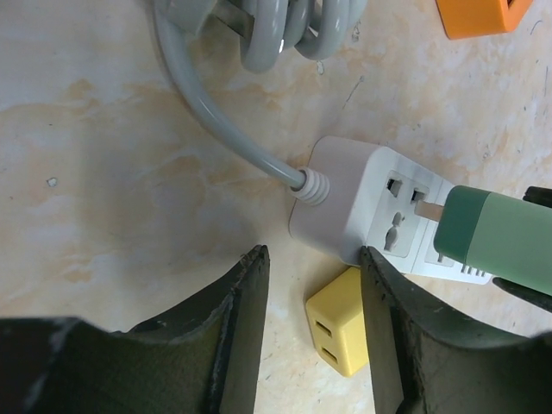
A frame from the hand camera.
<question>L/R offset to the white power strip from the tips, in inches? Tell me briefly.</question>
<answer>Close to 0.8 inches to the right.</answer>
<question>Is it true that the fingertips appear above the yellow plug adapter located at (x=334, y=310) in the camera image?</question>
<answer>Yes.</answer>
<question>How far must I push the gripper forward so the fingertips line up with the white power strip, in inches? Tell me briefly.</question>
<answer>Looks like 0.4 inches.</answer>
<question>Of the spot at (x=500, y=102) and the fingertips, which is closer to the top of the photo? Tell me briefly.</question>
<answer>The spot at (x=500, y=102) is closer to the top edge than the fingertips.</answer>
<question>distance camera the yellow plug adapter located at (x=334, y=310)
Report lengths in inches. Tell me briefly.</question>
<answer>About 6.6 inches from the camera.</answer>
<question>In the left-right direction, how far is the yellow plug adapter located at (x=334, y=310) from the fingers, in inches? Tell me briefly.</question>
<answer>Around 0.4 inches to the right.</answer>
